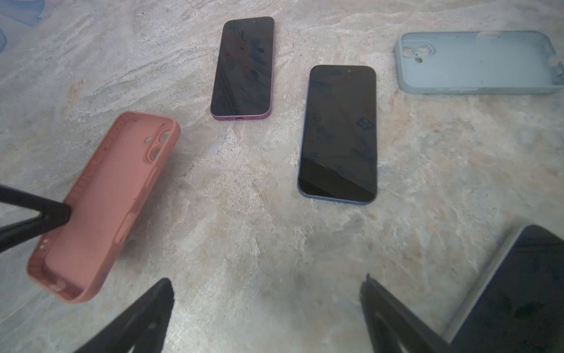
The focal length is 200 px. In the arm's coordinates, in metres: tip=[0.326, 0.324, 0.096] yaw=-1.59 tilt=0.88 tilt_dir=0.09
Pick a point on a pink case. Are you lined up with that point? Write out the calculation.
Pink case: pixel (103, 208)
Where the gripper would land if it went straight down: (277, 280)
Error right in the image ≈ -0.146 m
Error up in the image ≈ 0.055 m
Image right, in the arm's axes = (cos(yaw), sin(yaw)) = (cos(-1.59), sin(-1.59)) = (-0.019, -1.000)
Image up, in the arm's axes = (-sin(yaw), cos(yaw)) = (1.000, -0.019)
Move = error right × image right + error up × image up = -0.146 × (-0.019, -1.000) + 0.055 × (1.000, -0.019) = (0.058, 0.145) m
New position = tip + move = (0.326, 0.324) + (0.058, 0.145) = (0.384, 0.469) m
Distance to move = √(0.058² + 0.145²) = 0.156 m
Lined up (within 0.02 m)? 0.156 ≥ 0.02, so no
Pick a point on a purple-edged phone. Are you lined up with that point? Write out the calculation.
Purple-edged phone: pixel (243, 69)
Where the gripper would land if it went straight down: (277, 280)
Error right in the image ≈ -0.034 m
Error up in the image ≈ 0.219 m
Image right, in the arm's axes = (cos(yaw), sin(yaw)) = (cos(-1.59), sin(-1.59)) = (-0.019, -1.000)
Image up, in the arm's axes = (-sin(yaw), cos(yaw)) = (1.000, -0.019)
Move = error right × image right + error up × image up = -0.034 × (-0.019, -1.000) + 0.219 × (1.000, -0.019) = (0.220, 0.030) m
New position = tip + move = (0.326, 0.324) + (0.220, 0.030) = (0.546, 0.354) m
Distance to move = √(0.220² + 0.030²) = 0.222 m
Lined up (within 0.02 m)? 0.222 ≥ 0.02, so no
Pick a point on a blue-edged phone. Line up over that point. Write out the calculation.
Blue-edged phone: pixel (339, 134)
Where the gripper would land if it went straight down: (277, 280)
Error right in the image ≈ 0.067 m
Error up in the image ≈ 0.122 m
Image right, in the arm's axes = (cos(yaw), sin(yaw)) = (cos(-1.59), sin(-1.59)) = (-0.019, -1.000)
Image up, in the arm's axes = (-sin(yaw), cos(yaw)) = (1.000, -0.019)
Move = error right × image right + error up × image up = 0.067 × (-0.019, -1.000) + 0.122 × (1.000, -0.019) = (0.121, -0.069) m
New position = tip + move = (0.326, 0.324) + (0.121, -0.069) = (0.447, 0.255) m
Distance to move = √(0.121² + (-0.069)²) = 0.139 m
Lined up before moving (within 0.02 m)? 0.139 ≥ 0.02, so no
